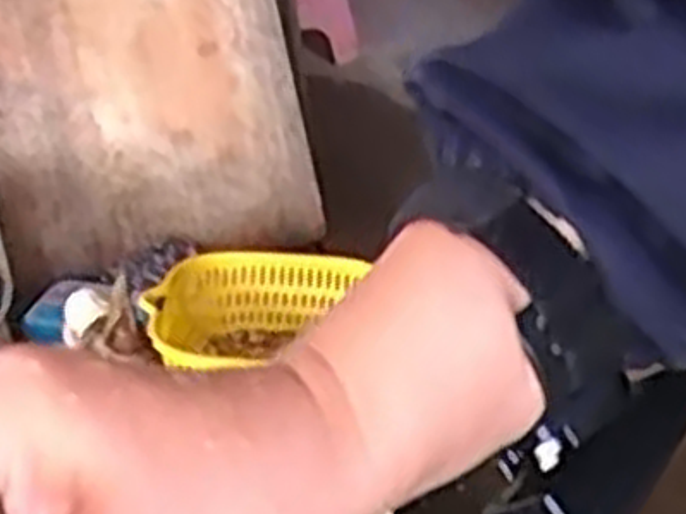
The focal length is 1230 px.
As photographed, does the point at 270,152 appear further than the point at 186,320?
Yes

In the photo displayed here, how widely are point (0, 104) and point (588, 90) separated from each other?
923 mm

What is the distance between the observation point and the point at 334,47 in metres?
2.375

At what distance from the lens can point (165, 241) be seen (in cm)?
116.5

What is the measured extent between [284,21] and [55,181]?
272 millimetres

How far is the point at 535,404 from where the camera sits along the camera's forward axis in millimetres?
321

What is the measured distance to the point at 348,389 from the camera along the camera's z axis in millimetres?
295

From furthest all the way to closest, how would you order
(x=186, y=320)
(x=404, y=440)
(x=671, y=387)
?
(x=186, y=320)
(x=671, y=387)
(x=404, y=440)

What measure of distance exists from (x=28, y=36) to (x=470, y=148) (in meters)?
0.880

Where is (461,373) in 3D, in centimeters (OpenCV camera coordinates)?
(2.9, 2.8, 30.0)

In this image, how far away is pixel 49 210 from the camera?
117.2 centimetres

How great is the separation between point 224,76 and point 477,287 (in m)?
0.916

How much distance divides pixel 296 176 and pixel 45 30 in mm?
277

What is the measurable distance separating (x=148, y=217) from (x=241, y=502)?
94.5 centimetres

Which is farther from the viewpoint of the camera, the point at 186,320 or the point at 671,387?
the point at 186,320

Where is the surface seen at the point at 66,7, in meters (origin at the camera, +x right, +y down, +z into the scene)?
(-0.256, -0.231, 1.140)

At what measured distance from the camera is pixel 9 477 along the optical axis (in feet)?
0.859

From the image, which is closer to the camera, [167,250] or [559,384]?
[559,384]

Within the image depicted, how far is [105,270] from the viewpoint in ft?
3.895

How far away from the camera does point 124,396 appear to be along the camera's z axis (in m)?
0.268

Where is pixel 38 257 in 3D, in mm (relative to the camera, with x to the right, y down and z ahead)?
(-284, -1, 1171)

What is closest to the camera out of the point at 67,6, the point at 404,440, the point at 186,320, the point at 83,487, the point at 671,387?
the point at 83,487

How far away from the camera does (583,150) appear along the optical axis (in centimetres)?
31.2
